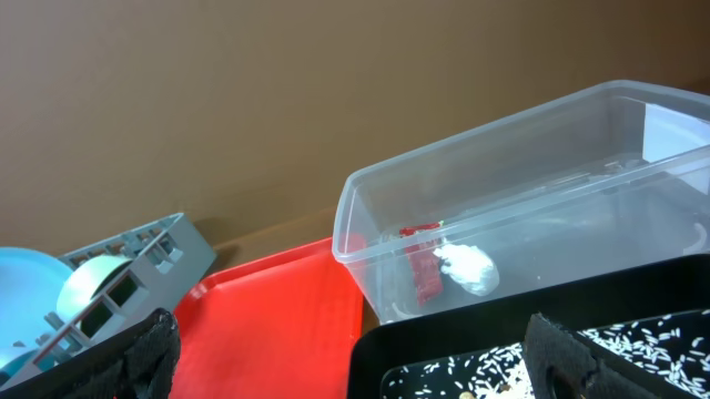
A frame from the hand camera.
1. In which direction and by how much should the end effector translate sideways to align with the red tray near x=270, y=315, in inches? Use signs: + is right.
-4.0
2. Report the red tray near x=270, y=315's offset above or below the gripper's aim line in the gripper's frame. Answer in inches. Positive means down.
9.4
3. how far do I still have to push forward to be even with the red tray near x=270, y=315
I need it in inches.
10.4
